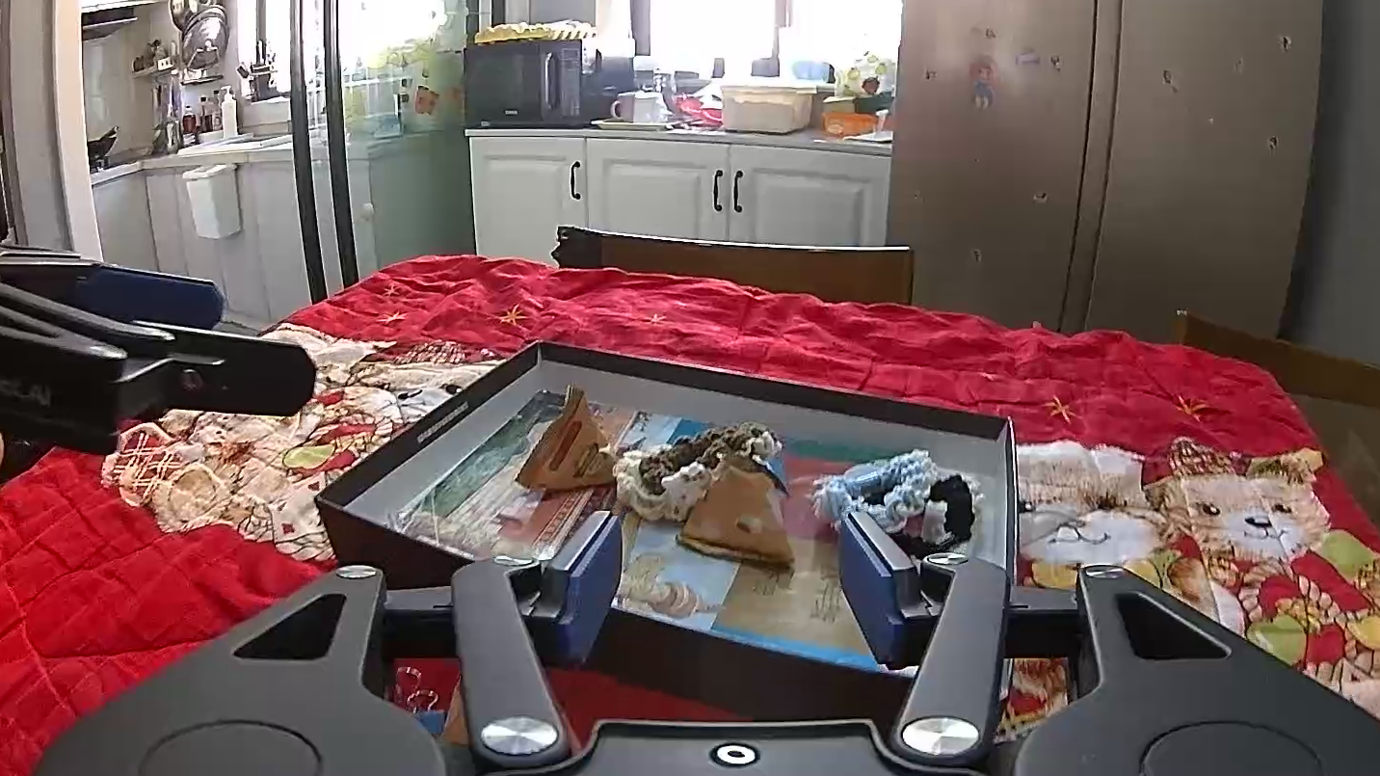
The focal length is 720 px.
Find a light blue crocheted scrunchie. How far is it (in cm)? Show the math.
Location: (906, 483)
Edge pixels: (817, 513), (932, 484)
Size in pixels = √((932 - 817)² + (513 - 484)²) = 119 px
Physical size ≈ 5.7 cm
Distance from the camera = focal length · physical size / size in pixels = 720 · 5.7 / 119 = 34.5 cm
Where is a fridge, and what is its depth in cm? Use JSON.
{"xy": [1109, 61], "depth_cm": 117.6}
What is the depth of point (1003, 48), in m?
1.241
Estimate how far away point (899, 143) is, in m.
1.384
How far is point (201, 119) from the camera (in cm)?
288.1
